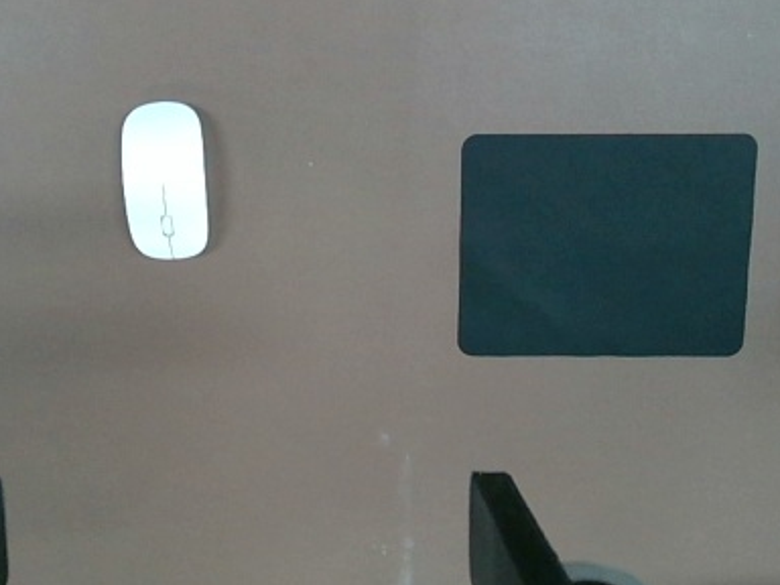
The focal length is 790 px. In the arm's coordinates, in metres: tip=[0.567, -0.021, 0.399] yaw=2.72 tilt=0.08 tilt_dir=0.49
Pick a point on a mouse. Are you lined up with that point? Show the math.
Mouse: pixel (165, 177)
Where the gripper would land: (303, 193)
Offset right in the image ≈ -0.097 m
Offset up in the image ≈ 0.014 m
Image right, in the arm's axes = (cos(yaw), sin(yaw)) = (cos(2.72), sin(2.72)) = (-0.912, 0.409)
Image up, in the arm's axes = (-sin(yaw), cos(yaw)) = (-0.409, -0.912)
Move = offset right * image right + offset up * image up = -0.097 * (-0.912, 0.409) + 0.014 * (-0.409, -0.912) = (0.083, -0.052) m
Target = tip + move = (0.567, -0.021) + (0.083, -0.052) = (0.650, -0.073) m
Distance to move = sqrt(0.083^2 + (-0.052)^2) = 0.098 m
Lined up (within 0.02 m)? 0.098 >= 0.02, so no
